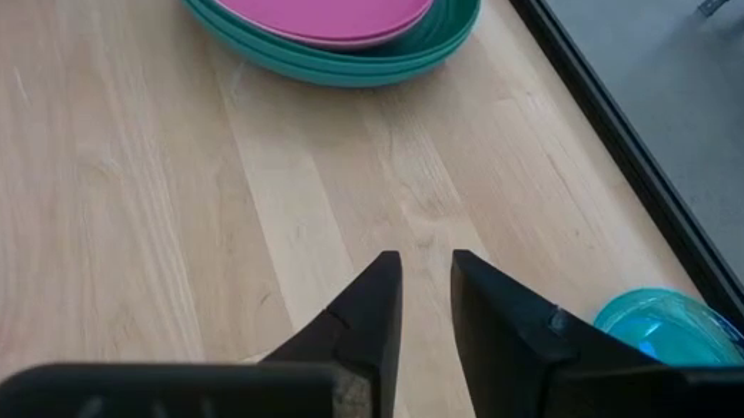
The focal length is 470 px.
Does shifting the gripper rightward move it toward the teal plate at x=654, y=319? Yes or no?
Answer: Yes.
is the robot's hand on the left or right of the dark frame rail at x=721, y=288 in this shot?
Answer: left
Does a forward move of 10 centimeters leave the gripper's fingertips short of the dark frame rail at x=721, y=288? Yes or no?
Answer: Yes.
